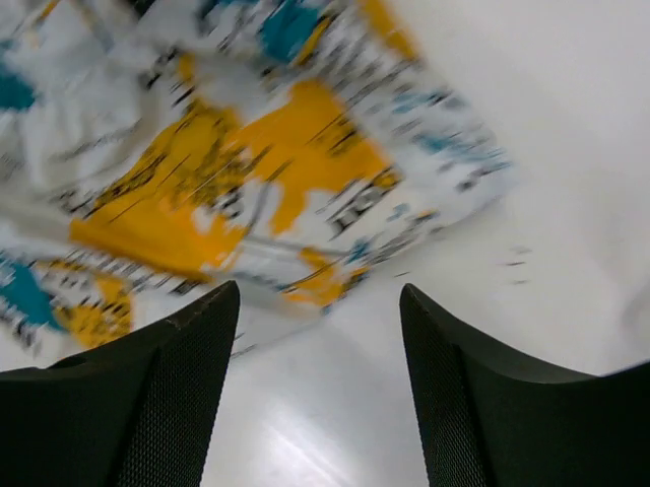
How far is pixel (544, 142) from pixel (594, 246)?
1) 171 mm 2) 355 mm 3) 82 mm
3
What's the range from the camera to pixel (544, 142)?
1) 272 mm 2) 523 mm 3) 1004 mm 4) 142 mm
1
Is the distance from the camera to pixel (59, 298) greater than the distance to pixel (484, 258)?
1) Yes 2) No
2
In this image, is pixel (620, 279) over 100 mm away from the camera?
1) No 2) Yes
2
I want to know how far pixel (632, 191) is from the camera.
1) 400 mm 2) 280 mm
2
